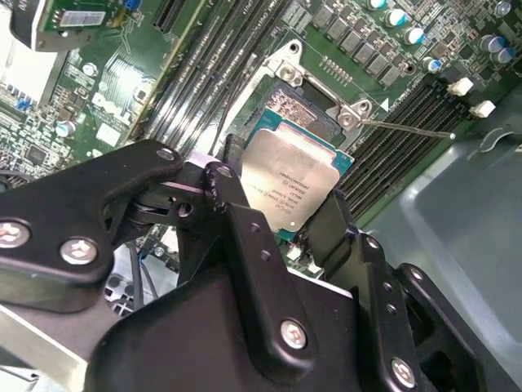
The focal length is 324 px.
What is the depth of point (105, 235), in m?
0.066
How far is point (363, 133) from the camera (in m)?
0.209
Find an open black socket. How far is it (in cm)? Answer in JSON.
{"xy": [306, 110], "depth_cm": 20.1}
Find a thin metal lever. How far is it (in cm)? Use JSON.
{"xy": [407, 130], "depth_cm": 19.4}
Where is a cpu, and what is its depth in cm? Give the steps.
Position in the image: (295, 182)
Endpoints: (244, 151), (323, 200)
Apparent span = √((323 − 244)² + (200 − 151)²) = 93 px
Real span ≈ 4.2 cm
Depth = focal length × real span ÷ apparent span = 324 × 4.2 ÷ 93 = 14.6 cm
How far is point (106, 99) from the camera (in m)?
0.206
